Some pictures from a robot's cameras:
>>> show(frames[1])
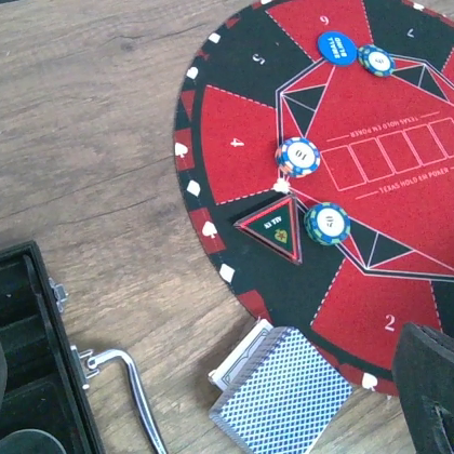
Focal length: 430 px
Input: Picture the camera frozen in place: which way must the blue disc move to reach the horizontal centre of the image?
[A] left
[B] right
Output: [A]
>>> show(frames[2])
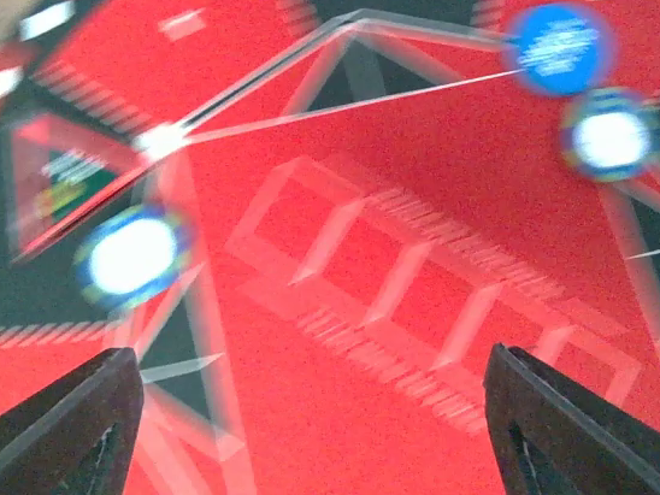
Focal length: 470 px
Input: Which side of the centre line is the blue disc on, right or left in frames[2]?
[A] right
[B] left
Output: [A]
